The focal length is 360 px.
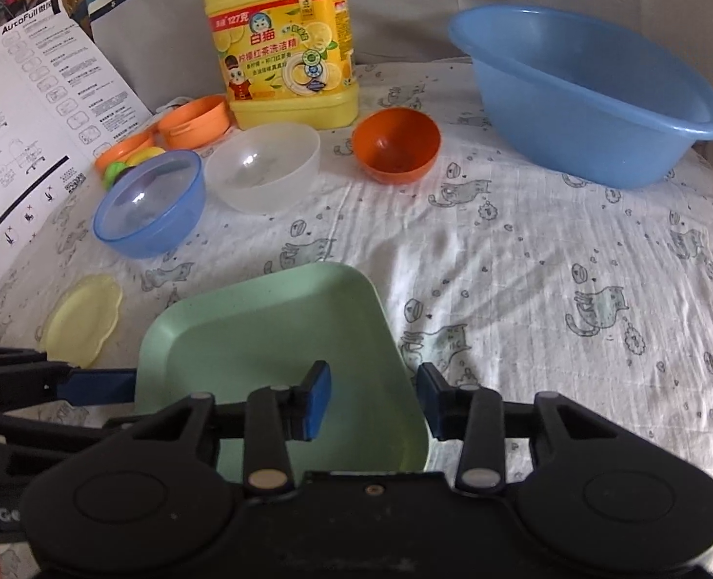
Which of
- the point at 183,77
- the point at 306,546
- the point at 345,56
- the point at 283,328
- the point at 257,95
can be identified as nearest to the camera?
the point at 306,546

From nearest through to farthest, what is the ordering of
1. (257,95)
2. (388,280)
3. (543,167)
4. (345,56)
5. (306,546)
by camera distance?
1. (306,546)
2. (388,280)
3. (543,167)
4. (345,56)
5. (257,95)

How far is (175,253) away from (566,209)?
11.62 inches

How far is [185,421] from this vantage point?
0.081 m

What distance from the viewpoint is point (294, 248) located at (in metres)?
0.239

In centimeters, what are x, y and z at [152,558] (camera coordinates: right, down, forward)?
(-2.9, 3.7, 3.4)

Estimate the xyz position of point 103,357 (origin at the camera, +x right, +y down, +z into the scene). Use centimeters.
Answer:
(-17.3, 4.6, 20.0)

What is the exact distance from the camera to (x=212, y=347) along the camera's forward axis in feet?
0.587

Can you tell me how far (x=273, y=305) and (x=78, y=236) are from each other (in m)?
0.291

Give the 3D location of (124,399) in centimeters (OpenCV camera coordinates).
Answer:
(-12.6, 5.9, 16.1)

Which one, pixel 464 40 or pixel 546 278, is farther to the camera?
pixel 464 40

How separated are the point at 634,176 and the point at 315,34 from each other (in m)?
0.300

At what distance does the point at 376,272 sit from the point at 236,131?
28.6 cm

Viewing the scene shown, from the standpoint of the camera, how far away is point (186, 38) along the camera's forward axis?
1.462 ft

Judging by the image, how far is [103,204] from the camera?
24.7 cm

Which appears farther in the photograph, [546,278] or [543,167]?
[543,167]

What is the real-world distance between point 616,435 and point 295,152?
285 millimetres

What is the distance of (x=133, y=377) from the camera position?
0.162 metres

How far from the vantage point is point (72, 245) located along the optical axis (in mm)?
297

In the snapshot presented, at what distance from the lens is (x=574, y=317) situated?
17.4 centimetres

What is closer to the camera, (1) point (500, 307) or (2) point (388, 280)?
(1) point (500, 307)

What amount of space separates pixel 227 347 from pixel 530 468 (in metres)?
0.155

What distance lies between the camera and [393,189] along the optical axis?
0.866 feet
